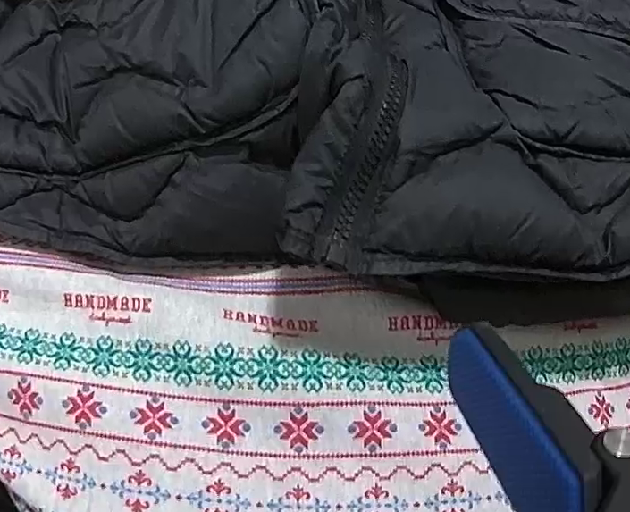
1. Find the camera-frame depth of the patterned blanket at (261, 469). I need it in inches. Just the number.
7.1
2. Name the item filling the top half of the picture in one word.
Jacket
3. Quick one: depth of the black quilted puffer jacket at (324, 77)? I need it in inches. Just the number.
6.3
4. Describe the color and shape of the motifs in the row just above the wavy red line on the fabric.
Red star-like flowers with blue dots
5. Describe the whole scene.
A black quilted garment with a zipper lies across the top of the view, over a white cloth printed with red, green and blue folk-style bands and the word HANDMADE. A blue and black gripper finger reaches in from the lower right. Part of the cloth lies in shadow along the garment's lower edge.
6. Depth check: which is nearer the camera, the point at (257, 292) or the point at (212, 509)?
point at (212, 509)
